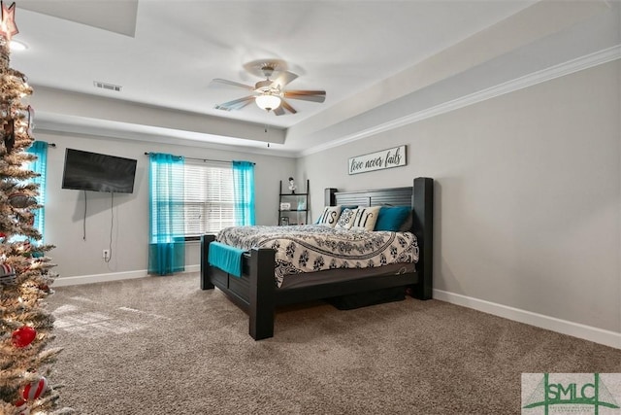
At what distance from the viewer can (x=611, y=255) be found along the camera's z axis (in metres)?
2.51

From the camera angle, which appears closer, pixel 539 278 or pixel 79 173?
pixel 539 278

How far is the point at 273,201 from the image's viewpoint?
21.5ft

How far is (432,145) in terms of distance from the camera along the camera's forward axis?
3945 mm

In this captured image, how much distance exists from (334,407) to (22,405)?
1.37 m

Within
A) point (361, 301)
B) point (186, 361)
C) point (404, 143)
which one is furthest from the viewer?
point (404, 143)

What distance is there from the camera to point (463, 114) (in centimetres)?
361

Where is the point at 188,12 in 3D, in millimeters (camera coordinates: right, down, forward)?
(-917, -1469, 2369)

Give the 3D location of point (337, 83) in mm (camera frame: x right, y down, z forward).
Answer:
(310, -1441, 3648)

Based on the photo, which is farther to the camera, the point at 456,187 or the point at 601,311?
the point at 456,187

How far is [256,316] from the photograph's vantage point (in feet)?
8.65

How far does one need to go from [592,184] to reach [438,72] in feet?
5.30

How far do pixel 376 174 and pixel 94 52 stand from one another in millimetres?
3650

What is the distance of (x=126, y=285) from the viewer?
453cm

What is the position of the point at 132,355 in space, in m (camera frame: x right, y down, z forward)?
(-1.32, 1.09, 2.33)

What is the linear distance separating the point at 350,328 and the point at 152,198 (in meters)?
3.93

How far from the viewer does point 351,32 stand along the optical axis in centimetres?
264

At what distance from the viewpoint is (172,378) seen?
6.59 ft

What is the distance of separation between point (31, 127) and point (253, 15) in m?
1.67

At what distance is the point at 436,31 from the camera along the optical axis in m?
2.62

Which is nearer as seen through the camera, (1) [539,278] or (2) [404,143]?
(1) [539,278]

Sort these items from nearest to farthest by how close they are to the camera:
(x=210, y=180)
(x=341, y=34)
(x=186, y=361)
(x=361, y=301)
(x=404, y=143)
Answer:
(x=186, y=361)
(x=341, y=34)
(x=361, y=301)
(x=404, y=143)
(x=210, y=180)

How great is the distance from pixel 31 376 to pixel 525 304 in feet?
11.9
